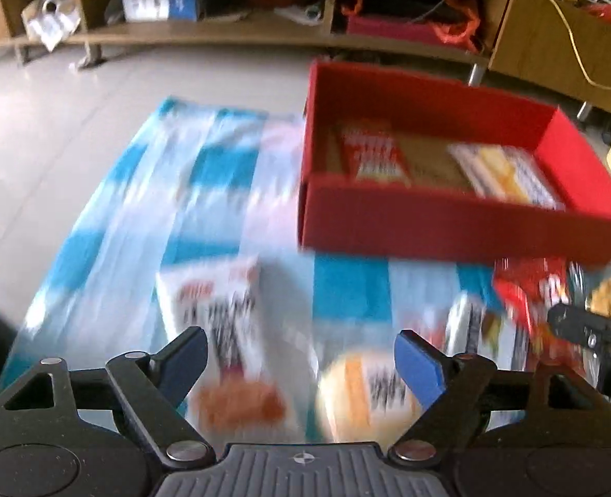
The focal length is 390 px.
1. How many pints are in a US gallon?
There are 8 US pints in a US gallon.
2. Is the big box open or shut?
The big box is open at the top.
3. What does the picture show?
A black gripper is over a blue-and-white checked cloth with packaged items on it, beside a red box holding more packets.
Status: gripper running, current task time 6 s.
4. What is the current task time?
The current task time is 6 s.
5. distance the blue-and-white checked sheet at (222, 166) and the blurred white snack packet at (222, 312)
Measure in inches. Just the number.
6.0
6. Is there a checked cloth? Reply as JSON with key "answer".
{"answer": "yes"}
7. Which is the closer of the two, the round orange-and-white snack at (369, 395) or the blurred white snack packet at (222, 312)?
round orange-and-white snack
